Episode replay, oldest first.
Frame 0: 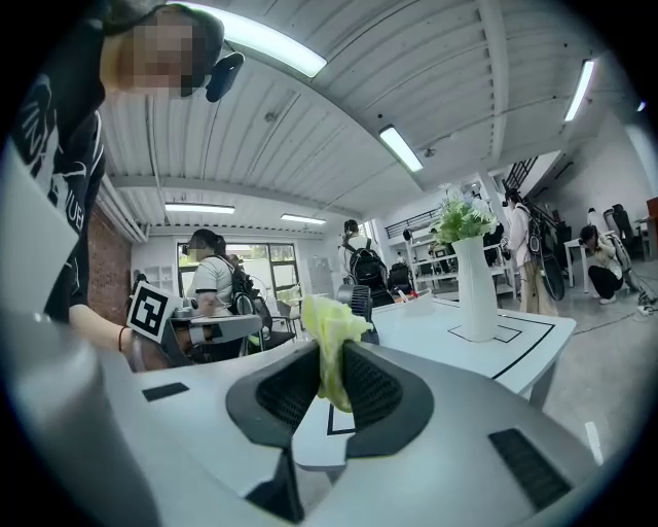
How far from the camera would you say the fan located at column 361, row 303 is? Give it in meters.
0.367 m
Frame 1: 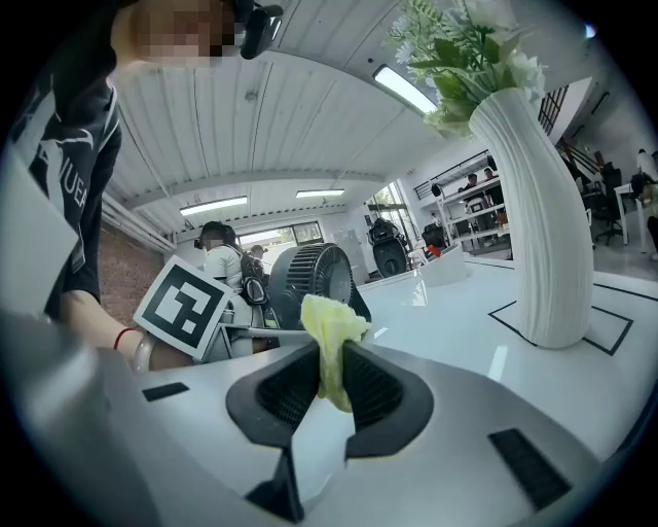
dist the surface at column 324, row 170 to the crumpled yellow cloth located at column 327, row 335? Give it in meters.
3.582 m
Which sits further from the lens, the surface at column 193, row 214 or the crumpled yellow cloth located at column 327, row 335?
The surface at column 193, row 214
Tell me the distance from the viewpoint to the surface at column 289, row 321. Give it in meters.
0.204 m
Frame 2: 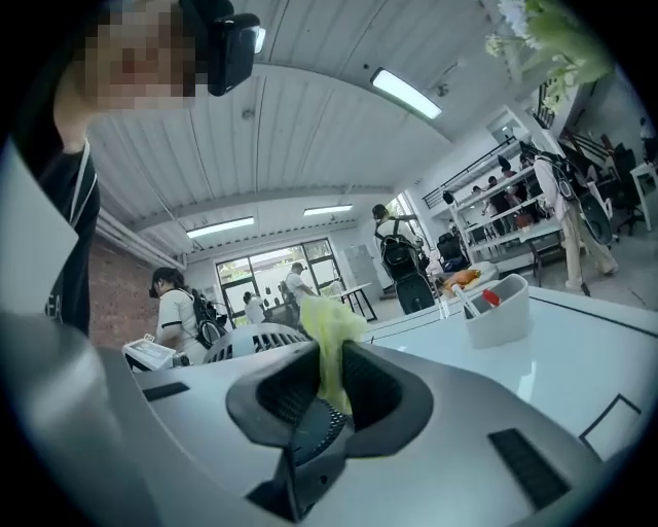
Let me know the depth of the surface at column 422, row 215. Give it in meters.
6.667 m
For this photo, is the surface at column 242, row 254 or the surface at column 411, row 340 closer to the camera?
The surface at column 411, row 340
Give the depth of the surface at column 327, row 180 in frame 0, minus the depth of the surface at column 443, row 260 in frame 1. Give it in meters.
2.481 m
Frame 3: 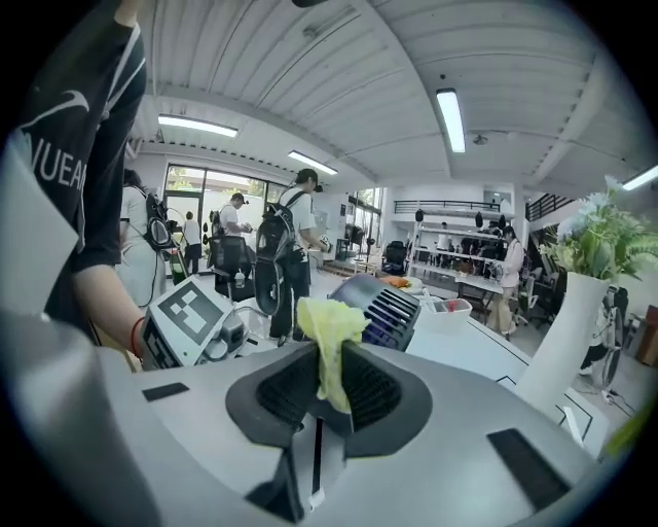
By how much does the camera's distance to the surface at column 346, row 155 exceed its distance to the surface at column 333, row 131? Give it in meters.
0.655 m
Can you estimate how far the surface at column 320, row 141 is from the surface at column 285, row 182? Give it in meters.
1.989 m
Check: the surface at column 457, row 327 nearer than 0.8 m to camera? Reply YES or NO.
YES
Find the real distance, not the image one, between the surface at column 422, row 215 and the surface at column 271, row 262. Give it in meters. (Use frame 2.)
6.865 m
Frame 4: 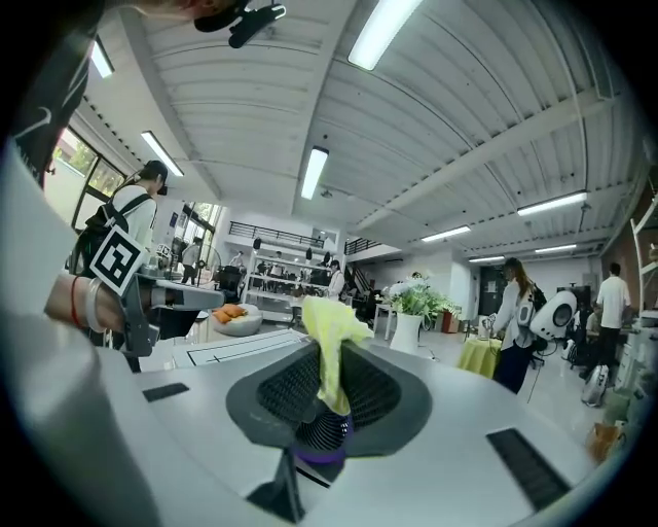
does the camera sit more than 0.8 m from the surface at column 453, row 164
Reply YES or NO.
YES
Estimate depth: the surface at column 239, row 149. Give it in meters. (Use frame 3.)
2.702 m
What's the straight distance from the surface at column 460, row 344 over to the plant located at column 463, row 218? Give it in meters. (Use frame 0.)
0.288 m
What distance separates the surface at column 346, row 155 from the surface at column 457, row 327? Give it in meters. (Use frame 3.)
3.479 m
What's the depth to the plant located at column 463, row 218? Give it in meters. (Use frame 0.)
0.250 m
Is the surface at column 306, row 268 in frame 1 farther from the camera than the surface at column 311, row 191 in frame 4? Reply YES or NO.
NO
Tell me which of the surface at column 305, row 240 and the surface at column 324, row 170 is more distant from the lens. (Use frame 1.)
The surface at column 305, row 240
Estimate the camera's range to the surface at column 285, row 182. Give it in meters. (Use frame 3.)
4.081 m
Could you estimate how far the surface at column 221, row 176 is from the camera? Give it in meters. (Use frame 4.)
2.574 m
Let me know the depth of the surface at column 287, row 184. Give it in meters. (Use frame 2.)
2.547 m
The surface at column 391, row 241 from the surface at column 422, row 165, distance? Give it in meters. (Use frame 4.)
3.055 m
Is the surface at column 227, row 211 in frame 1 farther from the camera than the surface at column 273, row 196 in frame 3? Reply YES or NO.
NO
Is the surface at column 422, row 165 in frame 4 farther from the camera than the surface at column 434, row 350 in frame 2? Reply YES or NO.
YES
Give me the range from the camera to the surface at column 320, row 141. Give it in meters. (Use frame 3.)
2.457 m
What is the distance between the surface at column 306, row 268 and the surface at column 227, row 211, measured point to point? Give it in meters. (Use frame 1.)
4.121 m
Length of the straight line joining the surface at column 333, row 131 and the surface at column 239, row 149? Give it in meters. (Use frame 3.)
2.213 m
